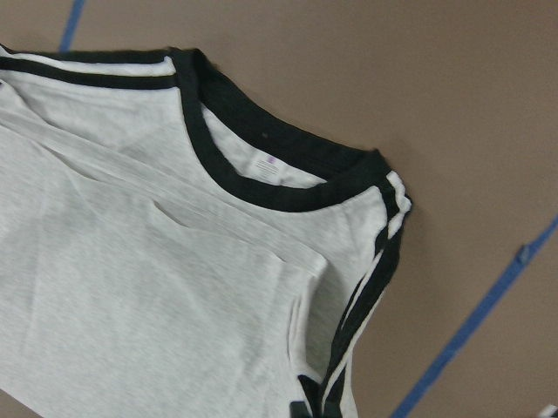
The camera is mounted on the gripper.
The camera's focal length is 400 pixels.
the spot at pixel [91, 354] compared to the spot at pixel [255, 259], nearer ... the spot at pixel [255, 259]
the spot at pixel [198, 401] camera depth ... 37 cm
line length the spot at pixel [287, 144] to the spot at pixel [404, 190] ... 9 cm
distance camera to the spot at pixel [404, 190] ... 30 cm
